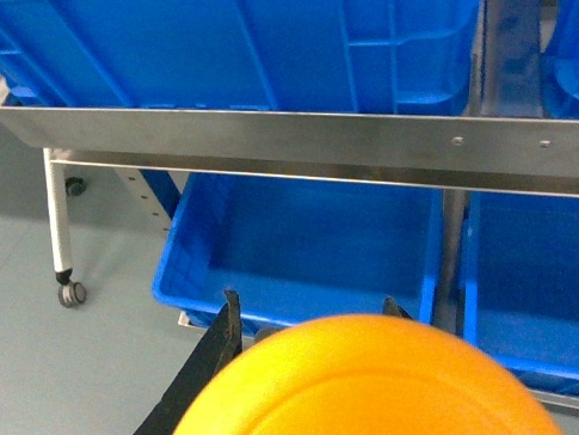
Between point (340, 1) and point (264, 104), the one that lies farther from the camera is point (264, 104).
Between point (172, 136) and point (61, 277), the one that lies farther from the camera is point (61, 277).
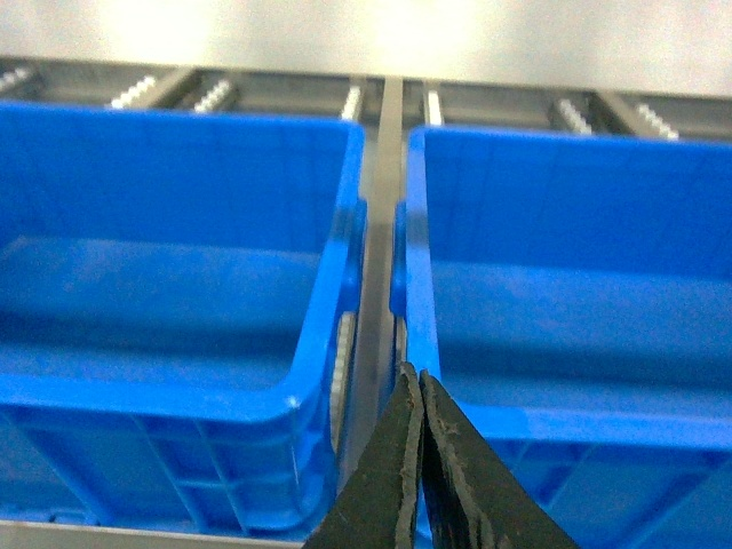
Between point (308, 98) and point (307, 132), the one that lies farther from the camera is point (308, 98).
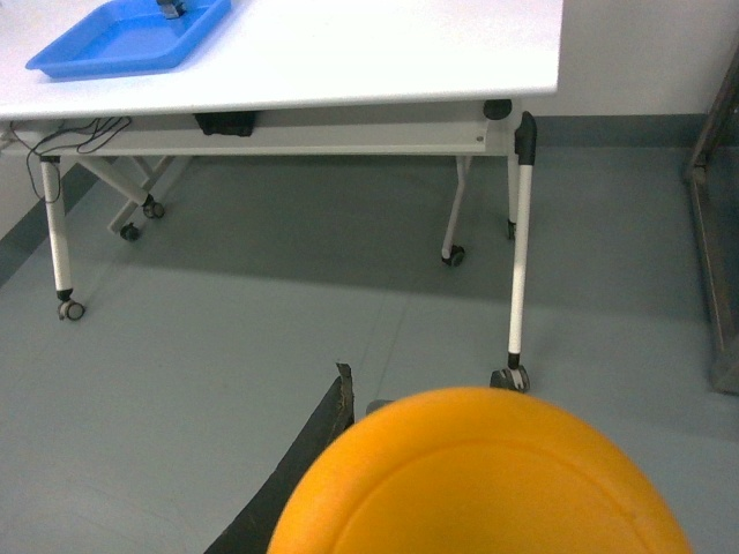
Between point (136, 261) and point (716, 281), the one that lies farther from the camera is point (136, 261).
